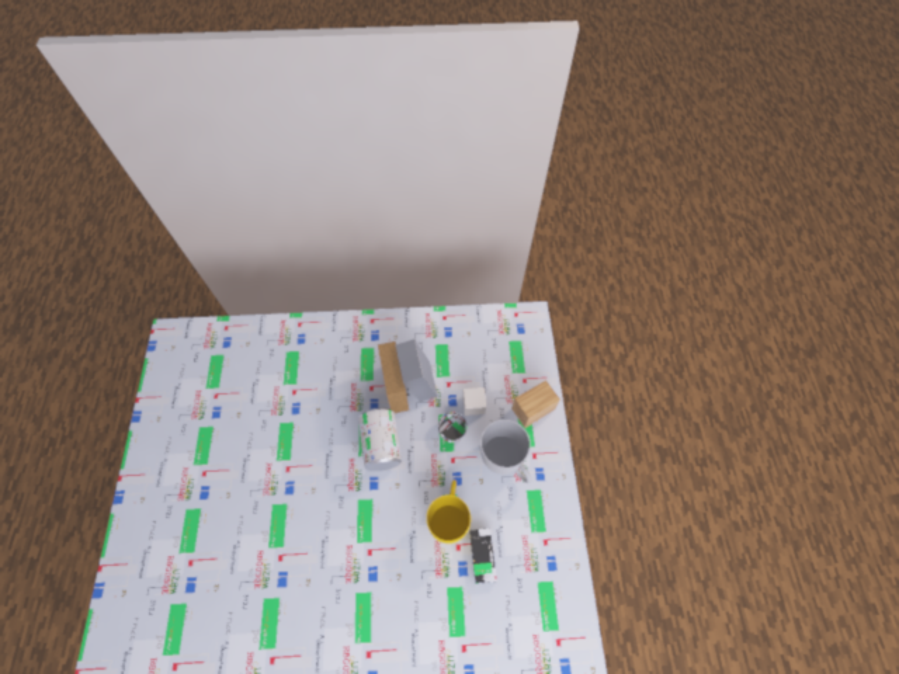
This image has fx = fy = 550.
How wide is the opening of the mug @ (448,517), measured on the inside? About 7.9 cm
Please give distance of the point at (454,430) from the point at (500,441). About 9.9 cm
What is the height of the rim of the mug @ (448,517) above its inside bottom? About 6.7 cm
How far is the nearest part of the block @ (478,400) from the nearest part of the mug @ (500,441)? About 4.7 cm
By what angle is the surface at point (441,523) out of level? About 0 degrees
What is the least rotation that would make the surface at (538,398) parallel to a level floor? About 0 degrees
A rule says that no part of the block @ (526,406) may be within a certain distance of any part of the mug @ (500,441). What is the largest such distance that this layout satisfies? About 2.8 cm
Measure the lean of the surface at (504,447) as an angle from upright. About 89 degrees
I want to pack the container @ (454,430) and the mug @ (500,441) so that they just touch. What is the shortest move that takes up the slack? About 3.8 cm
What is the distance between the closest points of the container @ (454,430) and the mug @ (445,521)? About 8.4 cm
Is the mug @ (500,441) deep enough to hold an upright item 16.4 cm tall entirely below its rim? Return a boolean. False
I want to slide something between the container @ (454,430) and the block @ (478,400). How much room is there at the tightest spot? About 1.1 cm
